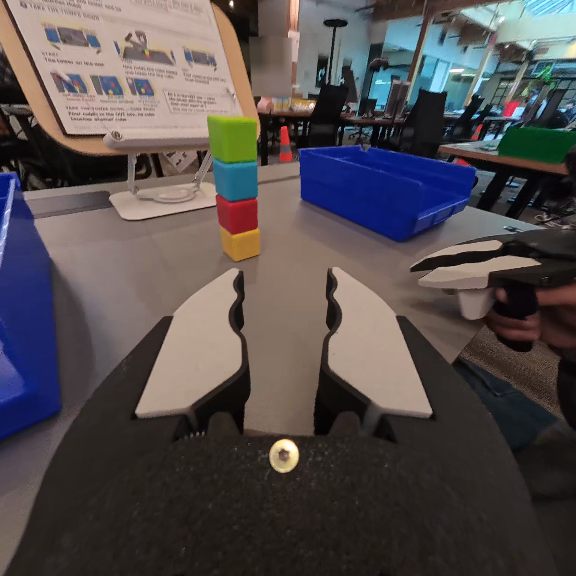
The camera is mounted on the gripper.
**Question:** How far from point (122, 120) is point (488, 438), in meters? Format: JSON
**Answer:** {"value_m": 0.497}

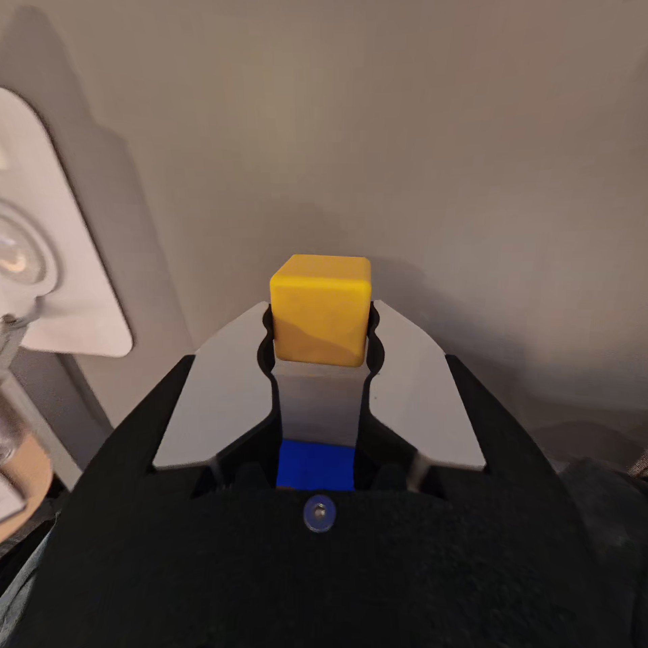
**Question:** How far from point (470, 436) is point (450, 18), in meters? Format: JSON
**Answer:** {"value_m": 0.199}

